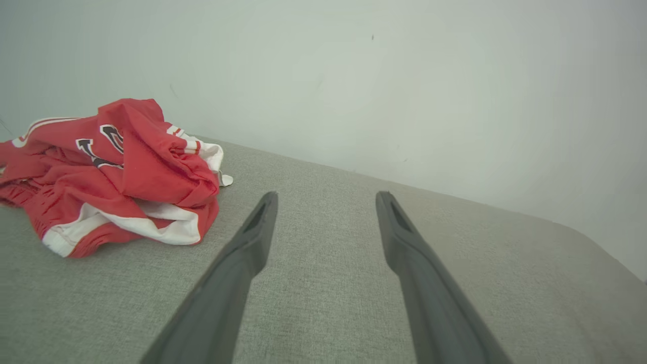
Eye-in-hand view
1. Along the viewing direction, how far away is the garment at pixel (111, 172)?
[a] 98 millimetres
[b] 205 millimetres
b
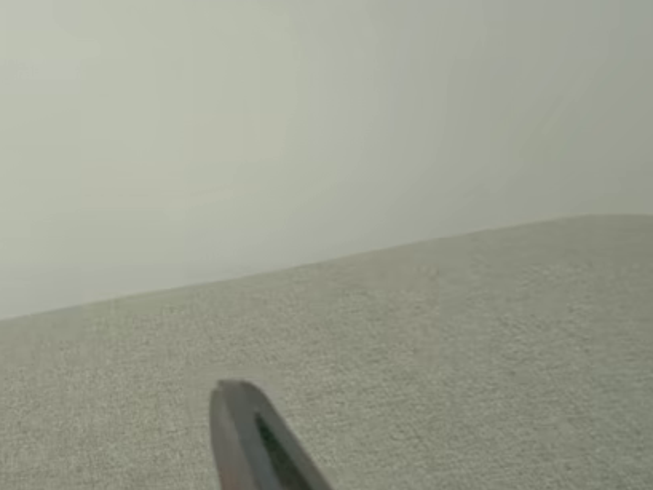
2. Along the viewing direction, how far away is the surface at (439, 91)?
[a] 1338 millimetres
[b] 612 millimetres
b
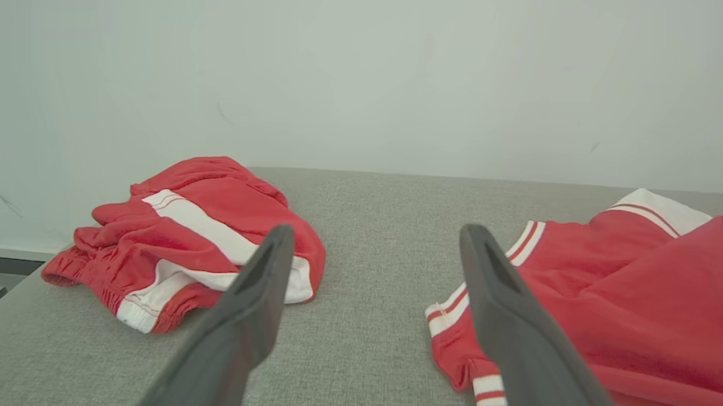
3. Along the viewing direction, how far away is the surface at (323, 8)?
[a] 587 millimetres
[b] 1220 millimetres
a
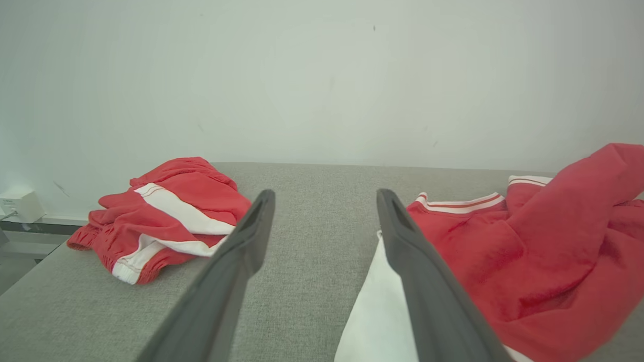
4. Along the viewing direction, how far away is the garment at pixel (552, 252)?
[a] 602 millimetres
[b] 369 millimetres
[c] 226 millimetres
c
